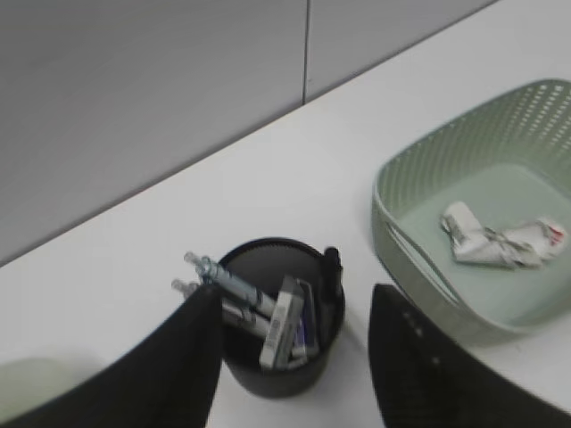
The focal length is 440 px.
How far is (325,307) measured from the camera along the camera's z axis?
9.42 inches

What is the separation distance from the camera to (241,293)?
0.247 metres

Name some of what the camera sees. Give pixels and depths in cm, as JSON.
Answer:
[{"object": "pen holder", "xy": [275, 384], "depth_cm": 24.1}, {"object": "waste paper", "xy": [500, 242], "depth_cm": 34.7}]

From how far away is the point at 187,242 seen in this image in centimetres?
36.5

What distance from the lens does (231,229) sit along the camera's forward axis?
37.1 centimetres

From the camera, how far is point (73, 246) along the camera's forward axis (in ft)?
1.188

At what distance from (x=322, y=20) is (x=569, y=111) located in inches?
8.35

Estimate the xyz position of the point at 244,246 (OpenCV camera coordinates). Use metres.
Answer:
(-0.024, 0.029, 0.256)

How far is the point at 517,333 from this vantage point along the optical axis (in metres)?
0.248

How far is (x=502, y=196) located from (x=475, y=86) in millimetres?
142

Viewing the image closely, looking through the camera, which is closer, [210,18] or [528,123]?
[210,18]

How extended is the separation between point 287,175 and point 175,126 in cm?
10.8

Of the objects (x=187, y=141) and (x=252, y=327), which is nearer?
(x=252, y=327)

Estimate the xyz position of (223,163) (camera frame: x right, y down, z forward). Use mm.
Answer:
(-58, -31, 408)

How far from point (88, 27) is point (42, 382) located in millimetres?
225

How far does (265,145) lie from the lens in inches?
16.49

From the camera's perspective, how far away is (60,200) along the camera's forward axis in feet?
1.107

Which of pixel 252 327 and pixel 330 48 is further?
pixel 330 48
